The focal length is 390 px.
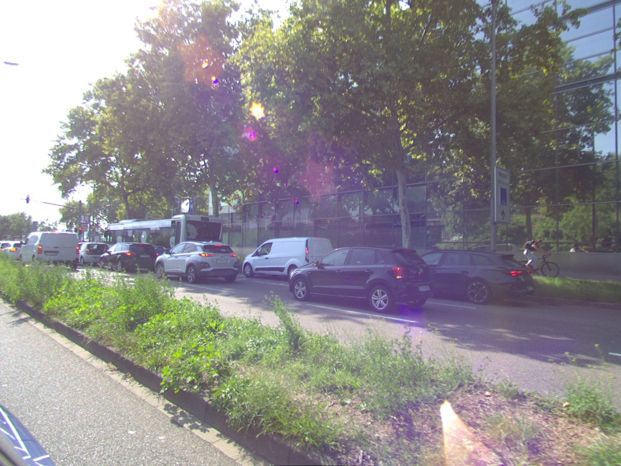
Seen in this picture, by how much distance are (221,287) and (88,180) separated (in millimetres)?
31668

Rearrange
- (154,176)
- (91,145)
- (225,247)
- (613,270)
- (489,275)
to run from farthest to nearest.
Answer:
(91,145) → (154,176) → (613,270) → (225,247) → (489,275)

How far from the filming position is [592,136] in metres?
25.1

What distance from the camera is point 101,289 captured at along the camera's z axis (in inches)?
341

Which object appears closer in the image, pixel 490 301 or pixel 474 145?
pixel 490 301

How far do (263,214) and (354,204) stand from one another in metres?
11.1

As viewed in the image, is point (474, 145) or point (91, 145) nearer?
point (474, 145)

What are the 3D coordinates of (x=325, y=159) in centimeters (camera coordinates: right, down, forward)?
(77, -372, 2021)

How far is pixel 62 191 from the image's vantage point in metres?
36.0

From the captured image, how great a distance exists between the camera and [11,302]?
8.65 metres

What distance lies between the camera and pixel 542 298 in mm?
11122

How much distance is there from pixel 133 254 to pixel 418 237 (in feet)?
90.3

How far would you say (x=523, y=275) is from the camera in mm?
9818

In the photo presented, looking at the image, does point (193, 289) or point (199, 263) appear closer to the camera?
point (193, 289)

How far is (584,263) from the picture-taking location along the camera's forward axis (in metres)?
19.4

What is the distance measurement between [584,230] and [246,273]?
1707cm

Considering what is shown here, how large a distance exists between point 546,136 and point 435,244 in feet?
34.4

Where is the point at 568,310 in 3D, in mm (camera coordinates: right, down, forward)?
(6432, 1890, 9564)

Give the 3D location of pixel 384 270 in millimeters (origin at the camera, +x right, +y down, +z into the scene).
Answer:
(1576, 769, 8175)

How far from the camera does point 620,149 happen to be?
1843 centimetres

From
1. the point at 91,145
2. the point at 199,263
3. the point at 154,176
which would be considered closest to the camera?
the point at 199,263

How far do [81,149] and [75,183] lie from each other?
12.8ft

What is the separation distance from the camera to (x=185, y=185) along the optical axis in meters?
30.5
